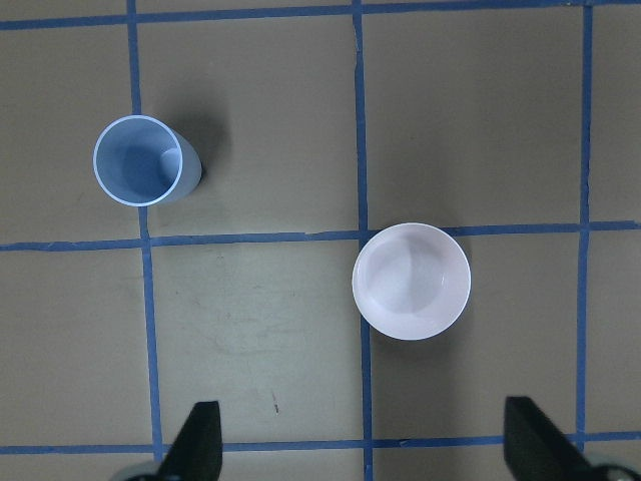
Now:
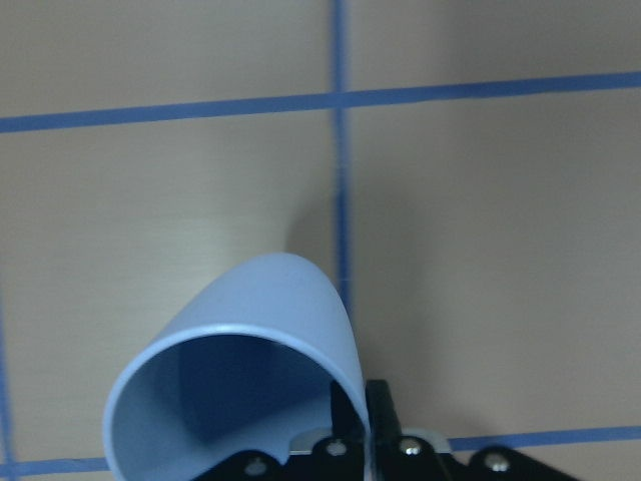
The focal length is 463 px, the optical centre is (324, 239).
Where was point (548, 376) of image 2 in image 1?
[562, 186]
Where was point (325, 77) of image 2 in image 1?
out of view
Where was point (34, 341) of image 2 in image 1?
[241, 153]
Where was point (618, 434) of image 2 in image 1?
[607, 227]
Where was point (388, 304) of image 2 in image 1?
[461, 136]
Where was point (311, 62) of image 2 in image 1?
out of view
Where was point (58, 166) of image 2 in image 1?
[263, 44]
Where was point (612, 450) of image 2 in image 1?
[603, 238]
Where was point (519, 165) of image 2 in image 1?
[546, 50]
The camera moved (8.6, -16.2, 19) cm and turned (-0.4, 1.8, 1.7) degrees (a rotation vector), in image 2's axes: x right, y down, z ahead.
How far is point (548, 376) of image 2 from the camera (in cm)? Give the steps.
Same point in image 1: (562, 186)
Lens distortion: small
With the camera's turn undone = (562, 186) rotated by (0.4, -1.8, -1.7) degrees = (542, 177)
Disparity in y = 177 - 376 = -199 px
Pixels from centre = 177 - 239 = -62 px
Depth = (focal length × move down - pixels from centre × move ahead) / disparity = (463 × (-16.2) - (-62) × 19) / (-199) = (-7500.6 - (-1178)) / (-199) = -6322.6 / (-199) = 31.8 cm
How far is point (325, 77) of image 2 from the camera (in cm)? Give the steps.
Same point in image 1: out of view, so can't triangulate
Estimated depth ≈ 29.6 cm
